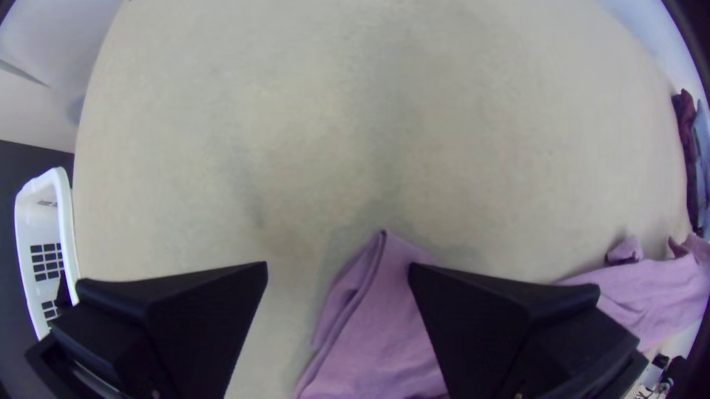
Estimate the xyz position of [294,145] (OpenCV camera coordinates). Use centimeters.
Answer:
(-2.3, -3.1, 13.3)

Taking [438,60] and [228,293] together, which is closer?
[228,293]

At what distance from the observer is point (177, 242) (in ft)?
0.452

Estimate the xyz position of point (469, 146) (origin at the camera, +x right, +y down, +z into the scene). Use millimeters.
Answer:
(74, -33, 127)

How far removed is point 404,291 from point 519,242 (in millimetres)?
78

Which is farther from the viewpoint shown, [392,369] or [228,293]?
[392,369]

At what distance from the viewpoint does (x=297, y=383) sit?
13.2 cm

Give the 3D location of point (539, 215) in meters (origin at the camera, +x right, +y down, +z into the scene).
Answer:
(0.127, 0.007, 0.124)

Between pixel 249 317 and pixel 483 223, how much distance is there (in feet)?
0.415

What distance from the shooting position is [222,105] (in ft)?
0.448

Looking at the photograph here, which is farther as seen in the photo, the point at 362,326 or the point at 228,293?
the point at 362,326

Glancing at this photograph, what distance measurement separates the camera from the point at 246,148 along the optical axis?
0.135 m

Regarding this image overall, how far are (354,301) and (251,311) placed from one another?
0.190ft

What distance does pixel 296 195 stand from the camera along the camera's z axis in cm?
13.3

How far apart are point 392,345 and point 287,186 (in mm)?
107

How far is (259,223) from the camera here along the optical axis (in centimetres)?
13.4

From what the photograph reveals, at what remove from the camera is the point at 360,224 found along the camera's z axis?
0.429ft

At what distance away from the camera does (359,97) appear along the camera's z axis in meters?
0.131

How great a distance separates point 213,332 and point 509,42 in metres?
0.233

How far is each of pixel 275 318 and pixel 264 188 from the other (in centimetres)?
7.4

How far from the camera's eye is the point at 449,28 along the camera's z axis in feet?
0.421
